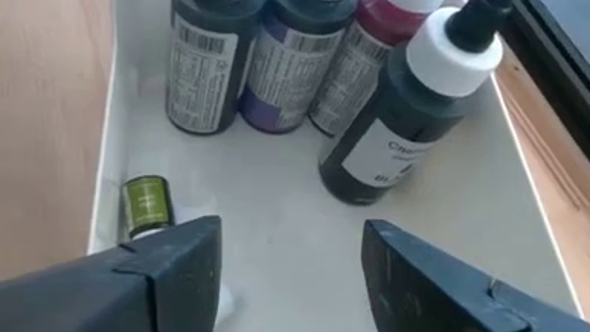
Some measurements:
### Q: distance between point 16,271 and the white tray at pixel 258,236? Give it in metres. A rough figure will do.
0.10 metres

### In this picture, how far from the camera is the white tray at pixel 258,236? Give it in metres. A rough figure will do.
0.21 metres

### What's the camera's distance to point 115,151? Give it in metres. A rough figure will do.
0.18 metres

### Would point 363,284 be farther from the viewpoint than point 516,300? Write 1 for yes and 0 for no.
1

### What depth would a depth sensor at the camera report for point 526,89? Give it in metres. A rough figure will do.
0.31 metres

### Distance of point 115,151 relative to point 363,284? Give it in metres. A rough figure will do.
0.12 metres

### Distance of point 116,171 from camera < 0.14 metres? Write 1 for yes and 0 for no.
0

